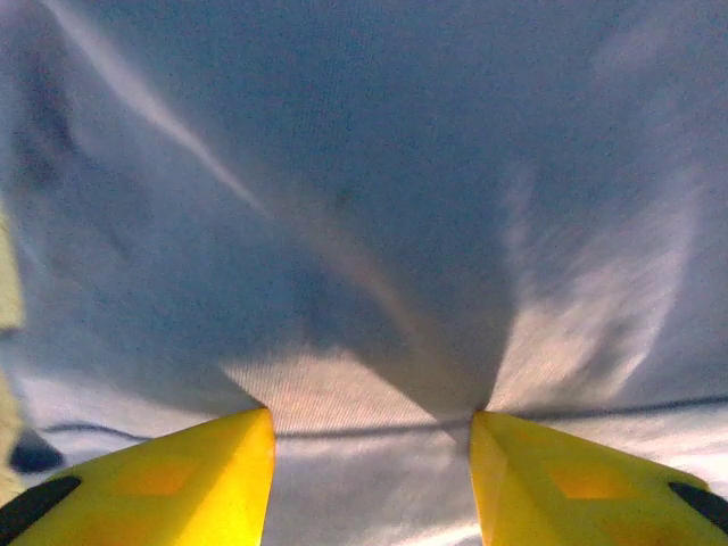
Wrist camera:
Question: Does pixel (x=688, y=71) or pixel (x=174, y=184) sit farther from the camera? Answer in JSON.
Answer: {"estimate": "pixel (x=174, y=184)"}

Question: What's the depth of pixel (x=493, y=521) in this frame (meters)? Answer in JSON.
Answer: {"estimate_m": 0.078}

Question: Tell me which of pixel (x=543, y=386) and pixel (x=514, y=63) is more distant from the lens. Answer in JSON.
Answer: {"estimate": "pixel (x=543, y=386)"}

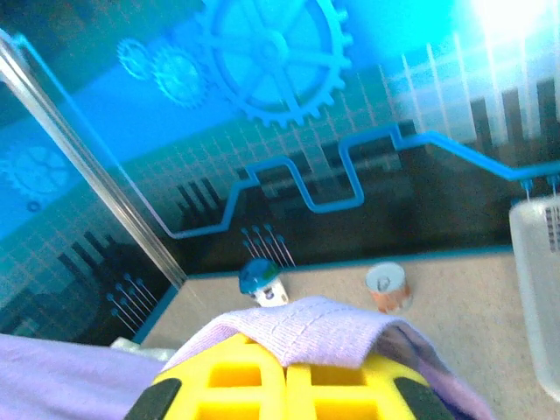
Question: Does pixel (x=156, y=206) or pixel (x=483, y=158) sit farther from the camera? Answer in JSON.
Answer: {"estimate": "pixel (x=156, y=206)"}

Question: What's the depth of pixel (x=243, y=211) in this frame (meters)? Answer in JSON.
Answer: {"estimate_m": 0.852}

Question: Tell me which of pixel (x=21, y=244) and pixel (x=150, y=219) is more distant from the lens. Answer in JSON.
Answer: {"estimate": "pixel (x=150, y=219)"}

